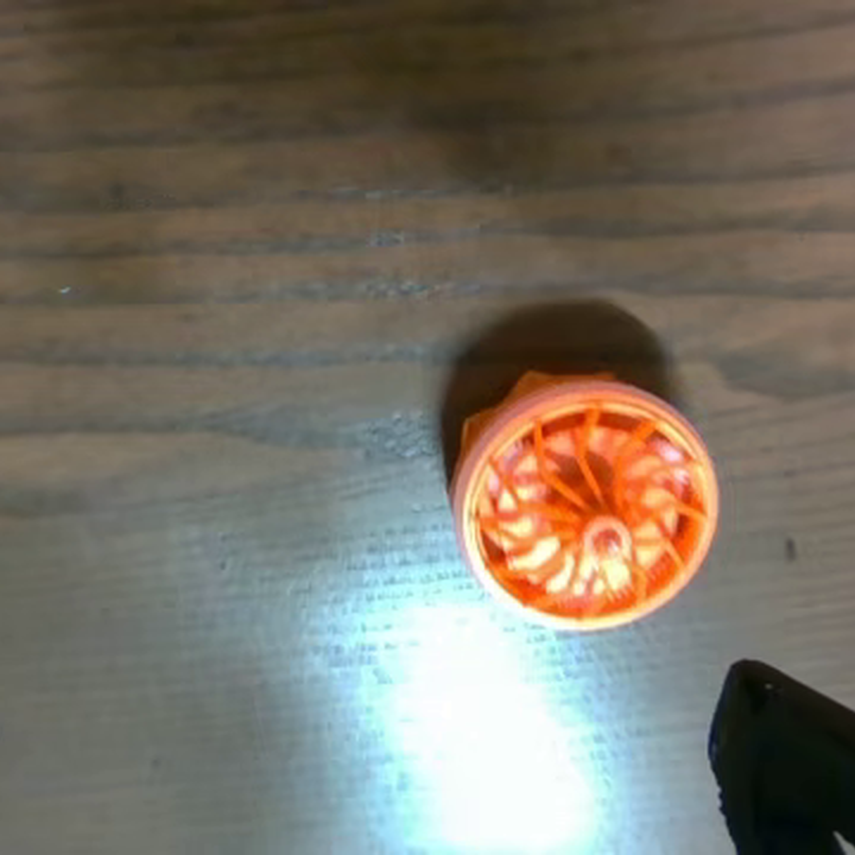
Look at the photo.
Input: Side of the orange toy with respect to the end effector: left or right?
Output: right
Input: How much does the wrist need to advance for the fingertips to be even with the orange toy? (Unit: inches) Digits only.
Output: 2.4
